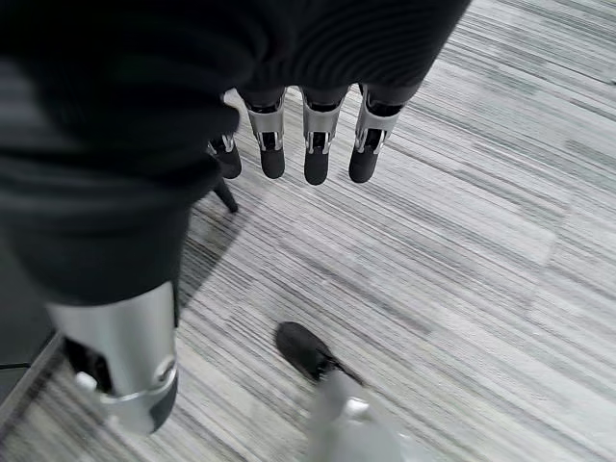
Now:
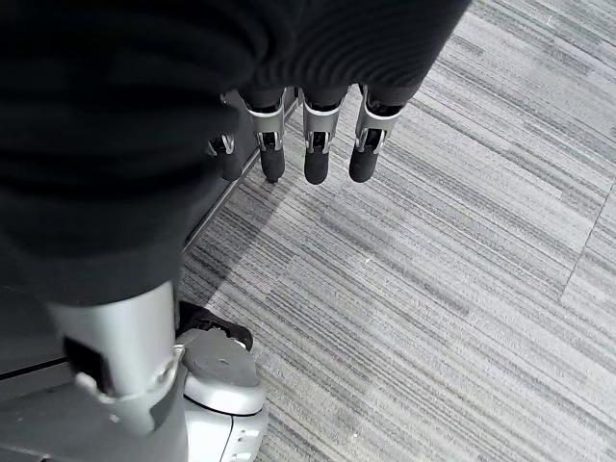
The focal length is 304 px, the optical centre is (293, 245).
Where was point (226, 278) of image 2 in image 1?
[187, 305]
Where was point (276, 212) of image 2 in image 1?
[237, 239]
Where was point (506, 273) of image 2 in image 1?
[466, 290]
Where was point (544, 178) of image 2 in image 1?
[498, 194]
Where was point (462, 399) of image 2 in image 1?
[429, 427]
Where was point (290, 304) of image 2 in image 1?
[248, 329]
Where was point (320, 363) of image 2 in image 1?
[277, 390]
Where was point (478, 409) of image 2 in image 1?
[447, 437]
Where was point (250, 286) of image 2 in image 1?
[210, 312]
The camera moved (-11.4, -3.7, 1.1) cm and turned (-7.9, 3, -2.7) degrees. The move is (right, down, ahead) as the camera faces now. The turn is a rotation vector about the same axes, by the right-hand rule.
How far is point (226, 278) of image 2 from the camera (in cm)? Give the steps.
Same point in image 1: (187, 305)
Lens distortion: small
With the camera's turn undone = (187, 305) rotated by (7.9, -3, 2.7) degrees = (169, 258)
Disparity in x = 169 - 226 = -57 px
Pixels from centre = 169 - 293 = -124 px
Depth = (focal length * move right - pixels from centre * move ahead) / disparity = (304 * (-11.4) - (-124) * 1.1) / (-57) = (-3465.6 - (-136.4)) / (-57) = -3329.2 / (-57) = 58.4 cm
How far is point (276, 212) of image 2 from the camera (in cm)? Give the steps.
Same point in image 1: (237, 239)
Lens distortion: small
With the camera's turn undone = (237, 239) rotated by (7.9, -3, 2.7) degrees = (221, 193)
Disparity in x = 221 - 276 = -55 px
Pixels from centre = 221 - 293 = -72 px
Depth = (focal length * move right - pixels from centre * move ahead) / disparity = (304 * (-11.4) - (-72) * 1.1) / (-55) = (-3465.6 - (-79.2)) / (-55) = -3386.4 / (-55) = 61.6 cm
